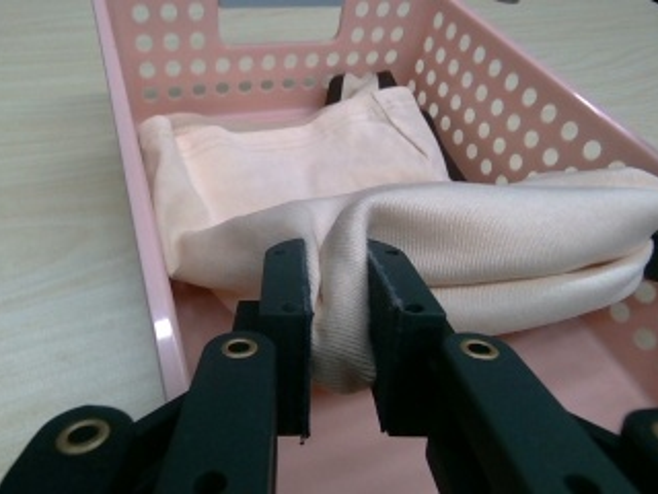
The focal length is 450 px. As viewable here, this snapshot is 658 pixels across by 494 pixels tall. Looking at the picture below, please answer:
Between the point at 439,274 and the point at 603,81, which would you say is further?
the point at 603,81

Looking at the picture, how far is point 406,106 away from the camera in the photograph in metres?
0.30

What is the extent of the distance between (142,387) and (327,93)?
224 millimetres

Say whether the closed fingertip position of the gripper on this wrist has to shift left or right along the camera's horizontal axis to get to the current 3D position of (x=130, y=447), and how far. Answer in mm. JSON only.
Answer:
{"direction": "left", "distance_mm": 25}

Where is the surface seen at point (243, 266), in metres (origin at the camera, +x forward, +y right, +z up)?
(0.139, -0.027, -0.006)

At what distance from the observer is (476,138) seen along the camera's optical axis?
0.28m

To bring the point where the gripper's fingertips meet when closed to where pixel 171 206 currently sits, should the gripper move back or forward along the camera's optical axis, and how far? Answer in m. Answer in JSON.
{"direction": "forward", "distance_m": 0.088}

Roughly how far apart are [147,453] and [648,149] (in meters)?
0.22

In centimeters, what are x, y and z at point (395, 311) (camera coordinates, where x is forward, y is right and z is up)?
(7.7, 1.1, -1.1)

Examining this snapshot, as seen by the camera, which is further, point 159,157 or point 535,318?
point 159,157

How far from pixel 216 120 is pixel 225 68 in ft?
0.11

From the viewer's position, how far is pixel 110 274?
205 millimetres

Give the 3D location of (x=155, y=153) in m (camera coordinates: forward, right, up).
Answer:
(0.218, -0.087, 0.047)

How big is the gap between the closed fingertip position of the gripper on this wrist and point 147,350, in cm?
11.2

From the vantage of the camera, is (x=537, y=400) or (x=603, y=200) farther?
(x=603, y=200)

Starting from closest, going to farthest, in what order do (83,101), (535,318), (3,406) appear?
(535,318)
(3,406)
(83,101)

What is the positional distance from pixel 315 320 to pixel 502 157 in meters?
0.21

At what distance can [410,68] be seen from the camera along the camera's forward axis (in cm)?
32.1

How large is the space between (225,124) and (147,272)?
195 millimetres

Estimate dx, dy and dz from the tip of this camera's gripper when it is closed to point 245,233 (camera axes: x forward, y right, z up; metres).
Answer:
(0.019, -0.025, 0.012)

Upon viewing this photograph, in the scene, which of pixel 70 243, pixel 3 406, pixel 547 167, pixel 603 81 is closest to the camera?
pixel 3 406

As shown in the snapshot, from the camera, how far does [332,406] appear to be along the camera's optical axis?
0.605 ft

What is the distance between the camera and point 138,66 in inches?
9.87

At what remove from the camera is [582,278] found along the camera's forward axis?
138 millimetres

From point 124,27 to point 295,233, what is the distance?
0.20m

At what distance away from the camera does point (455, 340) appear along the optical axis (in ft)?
0.24

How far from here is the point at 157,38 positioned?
245 millimetres
